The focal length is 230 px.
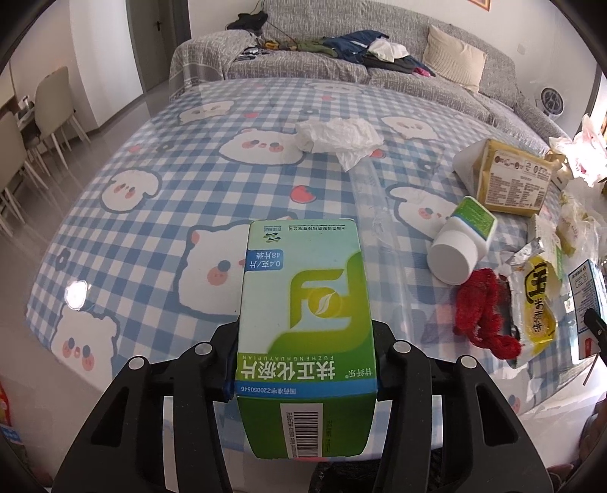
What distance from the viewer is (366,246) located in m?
0.175

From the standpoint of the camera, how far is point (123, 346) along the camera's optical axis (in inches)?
4.78

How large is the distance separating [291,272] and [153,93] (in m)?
3.405

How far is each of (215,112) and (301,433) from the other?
0.410 meters

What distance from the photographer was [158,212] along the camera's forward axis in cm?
19.1

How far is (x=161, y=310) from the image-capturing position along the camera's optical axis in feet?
0.459

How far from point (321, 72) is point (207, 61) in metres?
0.515

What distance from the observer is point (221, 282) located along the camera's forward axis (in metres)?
0.155

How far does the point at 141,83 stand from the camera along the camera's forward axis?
175.3 cm

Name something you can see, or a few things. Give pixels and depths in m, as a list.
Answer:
- glossy rectangular green carton (304, 322): 0.078 m

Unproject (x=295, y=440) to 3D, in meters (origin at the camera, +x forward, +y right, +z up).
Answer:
(0.066, -0.002, -0.072)

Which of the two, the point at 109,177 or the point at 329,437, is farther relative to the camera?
the point at 109,177

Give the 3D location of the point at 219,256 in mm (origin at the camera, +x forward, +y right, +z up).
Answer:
(167, -61, -5)

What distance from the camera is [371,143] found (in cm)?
19.8

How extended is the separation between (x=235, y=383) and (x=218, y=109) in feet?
1.304

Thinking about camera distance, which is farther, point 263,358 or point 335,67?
point 335,67

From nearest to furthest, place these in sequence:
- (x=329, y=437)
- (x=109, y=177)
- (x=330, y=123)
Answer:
(x=329, y=437)
(x=330, y=123)
(x=109, y=177)

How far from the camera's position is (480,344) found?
0.369ft
